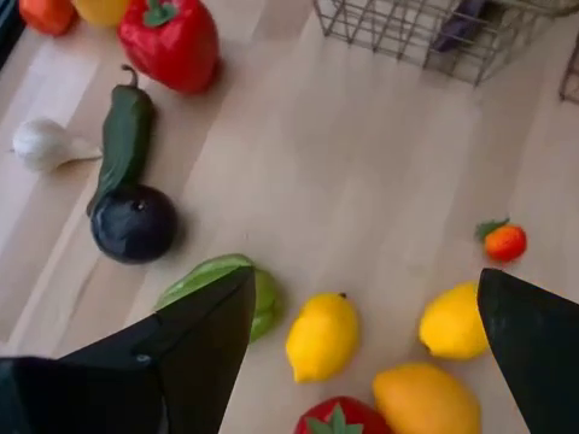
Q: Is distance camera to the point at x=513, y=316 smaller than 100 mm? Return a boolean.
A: True
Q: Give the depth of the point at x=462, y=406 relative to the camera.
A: 250 mm.
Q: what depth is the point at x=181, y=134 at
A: 378 mm.
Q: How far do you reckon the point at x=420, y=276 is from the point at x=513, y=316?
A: 244 mm.
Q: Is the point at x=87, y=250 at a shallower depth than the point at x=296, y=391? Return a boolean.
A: False
